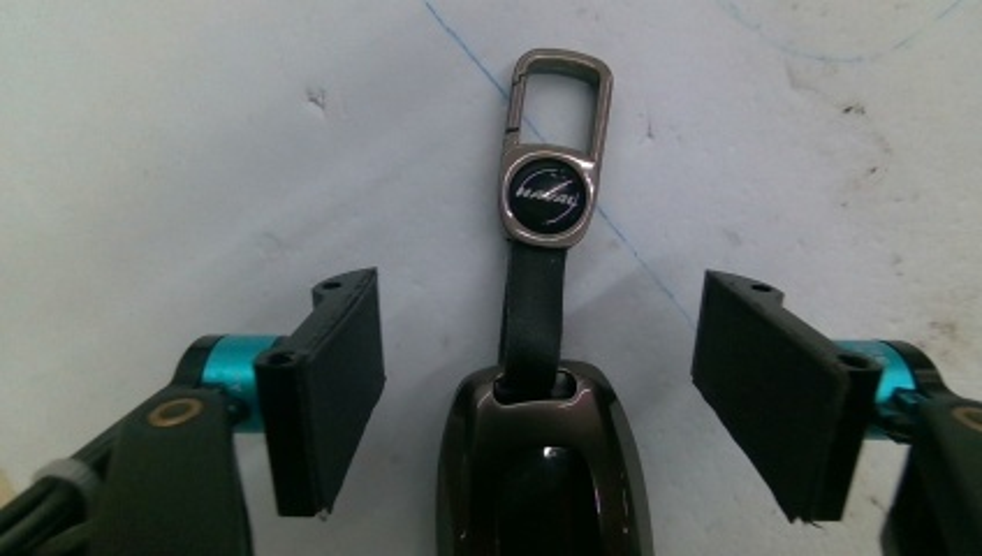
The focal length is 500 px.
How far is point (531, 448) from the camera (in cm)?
9.1
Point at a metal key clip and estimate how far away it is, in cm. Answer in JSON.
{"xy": [550, 172], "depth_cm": 10.2}
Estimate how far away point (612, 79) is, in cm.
10.7
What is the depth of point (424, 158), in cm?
11.0
